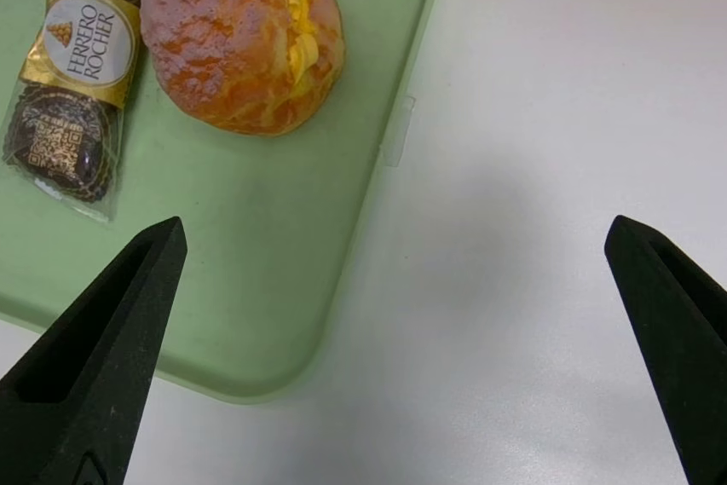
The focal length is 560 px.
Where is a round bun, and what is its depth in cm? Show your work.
Location: (241, 19)
Endpoints: (145, 41), (343, 41)
Apparent span = 343 - 145 = 198 px
Physical span: about 7.2 cm
Distance from the camera = focal length * physical span / apparent span = 560 * 7.2 / 198 = 20.4 cm
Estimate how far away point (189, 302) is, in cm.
23.5
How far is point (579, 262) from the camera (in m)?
0.215
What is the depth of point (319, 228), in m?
0.230
